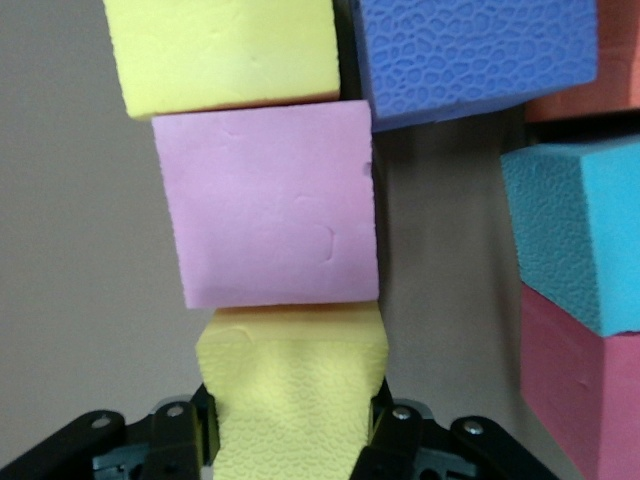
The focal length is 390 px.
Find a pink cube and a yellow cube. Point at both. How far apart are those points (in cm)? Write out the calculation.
Pink cube: at (269, 206), depth ≈ 11.5 cm
Yellow cube: at (291, 399), depth ≈ 12.0 cm
Difference across the image ≈ 6.0 cm
Depth difference = 12.0 − 11.5 = 0.5 cm
Distance = √(difference across the image² + depth difference²) = √(6.0² + 0.5²) = 6.0 cm
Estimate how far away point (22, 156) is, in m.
0.17
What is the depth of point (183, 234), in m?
0.12
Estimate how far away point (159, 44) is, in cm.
10.6
